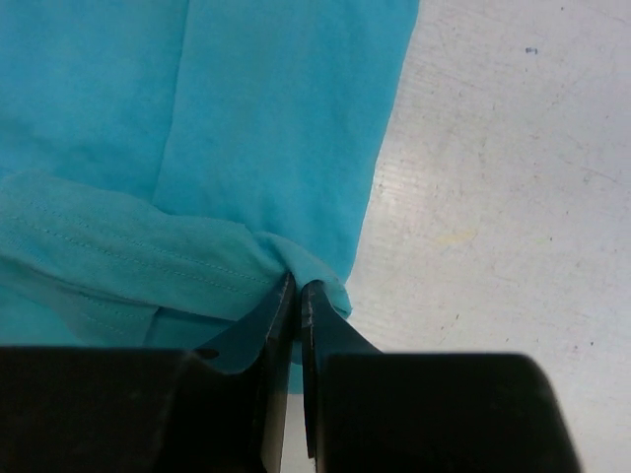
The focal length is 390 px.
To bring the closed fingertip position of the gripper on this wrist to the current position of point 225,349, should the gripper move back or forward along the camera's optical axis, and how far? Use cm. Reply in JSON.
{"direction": "back", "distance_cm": 7.0}

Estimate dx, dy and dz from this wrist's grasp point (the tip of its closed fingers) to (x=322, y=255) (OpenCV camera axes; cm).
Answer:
(1.0, -1.0, 4.1)

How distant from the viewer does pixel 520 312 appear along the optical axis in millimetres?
220

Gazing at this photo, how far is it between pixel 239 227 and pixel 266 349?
0.082 metres

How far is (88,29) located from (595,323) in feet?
1.011

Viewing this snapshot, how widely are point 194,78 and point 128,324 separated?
113 millimetres

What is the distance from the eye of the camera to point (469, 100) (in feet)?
0.665

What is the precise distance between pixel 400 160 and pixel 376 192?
2.1 centimetres

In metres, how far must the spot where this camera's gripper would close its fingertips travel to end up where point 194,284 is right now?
0.044

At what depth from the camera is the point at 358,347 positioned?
0.271ft

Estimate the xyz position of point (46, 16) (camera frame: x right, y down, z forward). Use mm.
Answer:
(-117, -98, 166)

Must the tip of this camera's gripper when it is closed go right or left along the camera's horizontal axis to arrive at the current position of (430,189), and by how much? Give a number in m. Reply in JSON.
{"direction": "right", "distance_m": 0.067}

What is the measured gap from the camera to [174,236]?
0.510ft

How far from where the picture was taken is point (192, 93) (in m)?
0.175

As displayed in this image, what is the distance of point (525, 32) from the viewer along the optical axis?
7.97 inches

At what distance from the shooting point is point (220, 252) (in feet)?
0.503

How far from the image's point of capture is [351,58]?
18.2cm

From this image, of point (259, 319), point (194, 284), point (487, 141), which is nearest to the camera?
point (259, 319)

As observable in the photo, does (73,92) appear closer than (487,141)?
Yes

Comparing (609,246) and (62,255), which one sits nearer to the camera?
(62,255)

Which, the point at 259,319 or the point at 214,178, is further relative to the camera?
the point at 214,178

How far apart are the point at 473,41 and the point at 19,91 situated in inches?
8.61

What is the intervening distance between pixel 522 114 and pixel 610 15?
7.2 centimetres

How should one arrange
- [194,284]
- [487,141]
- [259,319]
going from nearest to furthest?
[259,319] → [194,284] → [487,141]

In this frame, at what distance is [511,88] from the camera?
8.06 inches

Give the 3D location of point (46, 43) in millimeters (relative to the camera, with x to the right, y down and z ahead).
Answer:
(-118, -87, 167)

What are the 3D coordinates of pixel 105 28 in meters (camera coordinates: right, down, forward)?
(-0.093, -0.095, 0.169)
